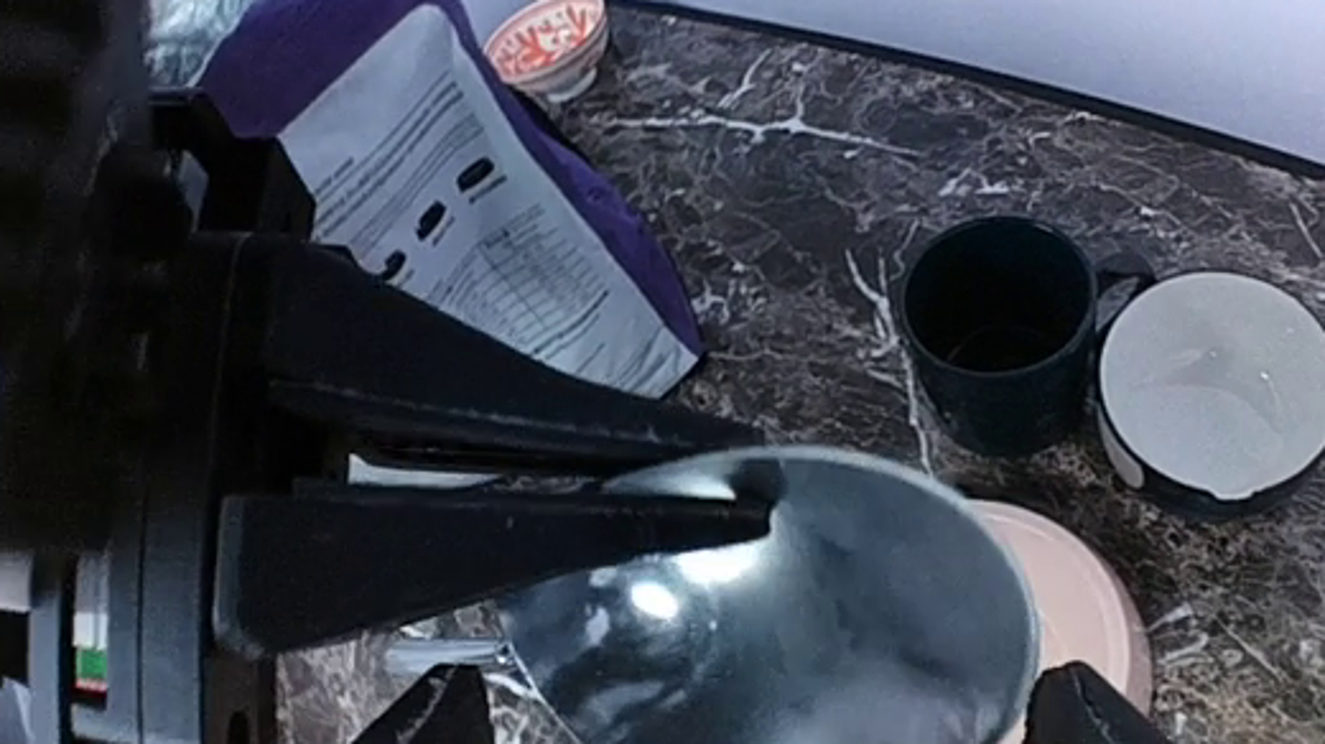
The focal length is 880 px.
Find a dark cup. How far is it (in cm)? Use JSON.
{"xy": [997, 296], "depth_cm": 42.3}
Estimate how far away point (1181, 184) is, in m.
0.48
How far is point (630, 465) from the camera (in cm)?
12.4
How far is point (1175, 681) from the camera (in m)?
0.32
